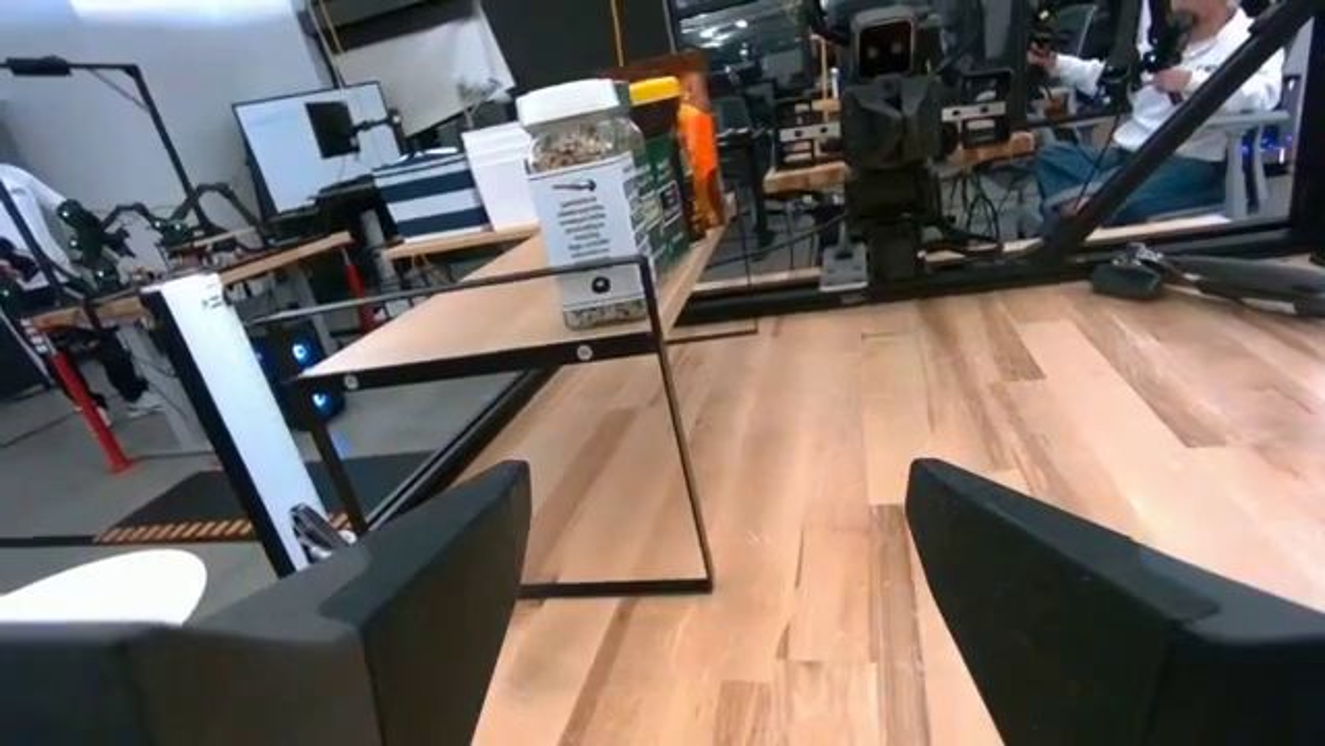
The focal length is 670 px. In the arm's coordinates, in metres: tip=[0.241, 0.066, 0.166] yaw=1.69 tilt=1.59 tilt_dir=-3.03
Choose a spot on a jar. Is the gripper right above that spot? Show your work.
Jar: pixel (586, 146)
Where the gripper would land: below the image
Gap right in the image ≈ -0.033 m
Gap up in the image ≈ 0.211 m
Image right, in the arm's axes = (cos(yaw), sin(yaw)) = (cos(1.69), sin(1.69)) = (-0.119, 0.993)
Image up, in the arm's axes = (-sin(yaw), cos(yaw)) = (-0.993, -0.119)
Move = gap right × image right + gap up × image up = -0.033 × (-0.119, 0.993) + 0.211 × (-0.993, -0.119) = (-0.206, -0.058) m
New position = tip + move = (0.241, 0.066) + (-0.206, -0.058) = (0.035, 0.008) m
Length of the move = √((-0.206)² + (-0.058)²) = 0.214 m
Lined up (within 0.02 m)? 0.214 ≥ 0.02, so no
